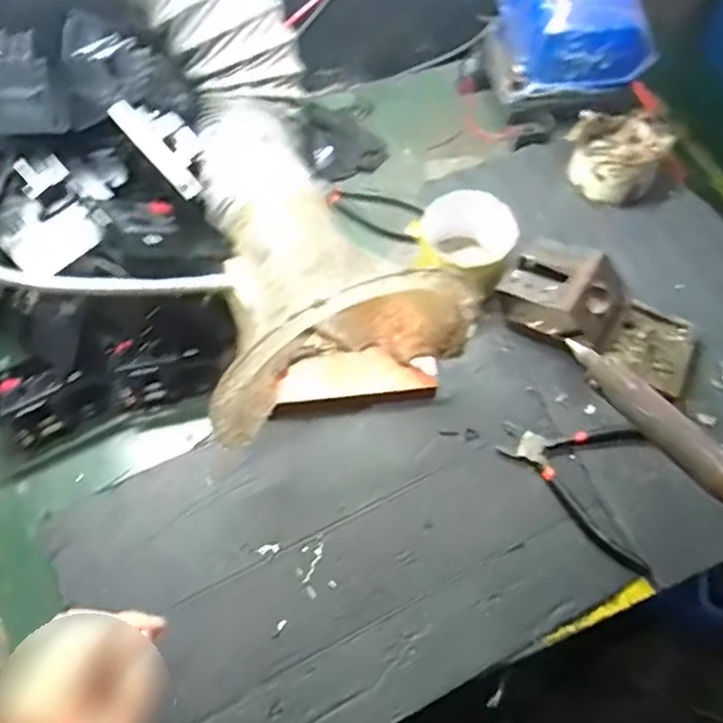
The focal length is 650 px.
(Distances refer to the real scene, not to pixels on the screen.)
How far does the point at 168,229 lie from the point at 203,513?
0.751ft

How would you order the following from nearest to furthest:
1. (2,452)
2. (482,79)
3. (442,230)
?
(2,452)
(442,230)
(482,79)

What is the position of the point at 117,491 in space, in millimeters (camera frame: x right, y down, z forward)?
(-199, 106, 533)

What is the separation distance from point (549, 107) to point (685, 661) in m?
0.555

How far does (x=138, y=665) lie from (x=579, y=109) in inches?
25.22

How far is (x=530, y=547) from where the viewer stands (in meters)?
0.522

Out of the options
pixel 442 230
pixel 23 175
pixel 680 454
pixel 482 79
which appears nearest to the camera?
pixel 680 454

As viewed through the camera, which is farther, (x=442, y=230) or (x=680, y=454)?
(x=442, y=230)

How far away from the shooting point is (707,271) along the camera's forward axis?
2.058ft

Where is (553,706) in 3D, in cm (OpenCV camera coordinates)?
(18.2, 32.7, 61.6)

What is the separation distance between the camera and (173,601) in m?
0.498

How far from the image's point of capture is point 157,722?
1.493ft

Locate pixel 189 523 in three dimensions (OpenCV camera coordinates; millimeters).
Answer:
(-139, 131, 528)

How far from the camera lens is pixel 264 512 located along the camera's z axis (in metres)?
0.534

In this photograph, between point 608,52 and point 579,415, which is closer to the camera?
point 579,415

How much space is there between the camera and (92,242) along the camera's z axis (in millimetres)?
530

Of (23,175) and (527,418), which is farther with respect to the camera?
(527,418)

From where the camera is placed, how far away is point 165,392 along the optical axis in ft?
1.844

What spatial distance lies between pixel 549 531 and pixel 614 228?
32.4cm

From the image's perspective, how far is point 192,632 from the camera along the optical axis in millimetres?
488

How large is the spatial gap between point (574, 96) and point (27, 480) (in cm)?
63.0

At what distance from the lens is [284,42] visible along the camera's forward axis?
59.1cm

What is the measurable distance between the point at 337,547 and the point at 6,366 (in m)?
0.335
